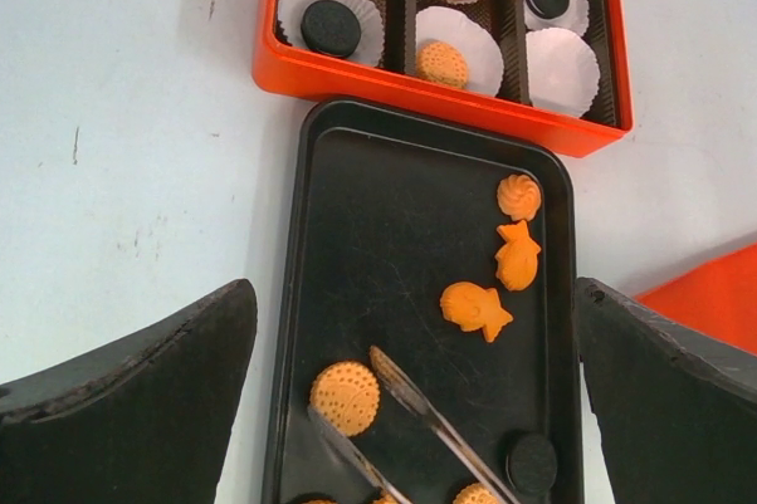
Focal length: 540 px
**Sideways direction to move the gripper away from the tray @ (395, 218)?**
Right.

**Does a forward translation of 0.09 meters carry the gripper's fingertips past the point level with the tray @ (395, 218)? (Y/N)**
N.

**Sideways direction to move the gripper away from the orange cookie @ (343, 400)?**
Right.

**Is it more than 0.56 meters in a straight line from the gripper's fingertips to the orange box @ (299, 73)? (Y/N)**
N.

